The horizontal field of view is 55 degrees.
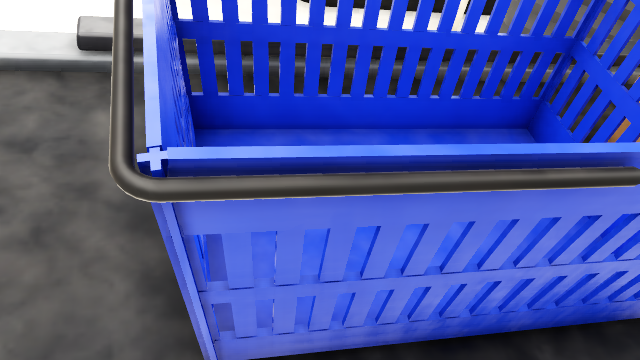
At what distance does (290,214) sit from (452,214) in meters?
0.088

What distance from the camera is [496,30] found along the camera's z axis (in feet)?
2.018

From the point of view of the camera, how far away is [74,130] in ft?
1.891

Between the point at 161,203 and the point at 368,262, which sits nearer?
the point at 161,203

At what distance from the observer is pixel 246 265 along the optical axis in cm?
32.5

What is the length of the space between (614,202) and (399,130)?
0.330 meters

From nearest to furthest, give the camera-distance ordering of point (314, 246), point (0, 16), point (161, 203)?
point (161, 203)
point (314, 246)
point (0, 16)

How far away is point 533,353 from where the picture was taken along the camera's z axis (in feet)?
1.597

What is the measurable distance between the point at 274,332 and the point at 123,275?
14.0 cm

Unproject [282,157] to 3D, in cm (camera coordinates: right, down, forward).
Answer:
(-1.6, -0.9, 25.3)

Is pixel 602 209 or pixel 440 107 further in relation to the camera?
pixel 440 107

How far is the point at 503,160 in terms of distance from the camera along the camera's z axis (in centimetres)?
28.6

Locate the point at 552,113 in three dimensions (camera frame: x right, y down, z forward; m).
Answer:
(0.253, -0.072, 0.666)

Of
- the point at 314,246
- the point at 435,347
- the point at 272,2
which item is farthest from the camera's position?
the point at 272,2

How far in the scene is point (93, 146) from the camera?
56.6cm

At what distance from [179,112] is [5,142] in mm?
229

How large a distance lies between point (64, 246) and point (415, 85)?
438 mm

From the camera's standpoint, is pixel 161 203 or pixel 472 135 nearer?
pixel 161 203

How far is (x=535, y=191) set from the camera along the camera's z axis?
0.316 m

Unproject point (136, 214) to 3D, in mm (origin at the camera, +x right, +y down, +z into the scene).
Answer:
(-155, 29, 517)

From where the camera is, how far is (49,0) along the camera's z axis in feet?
7.533

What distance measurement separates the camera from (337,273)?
0.353m

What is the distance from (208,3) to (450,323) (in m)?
2.261
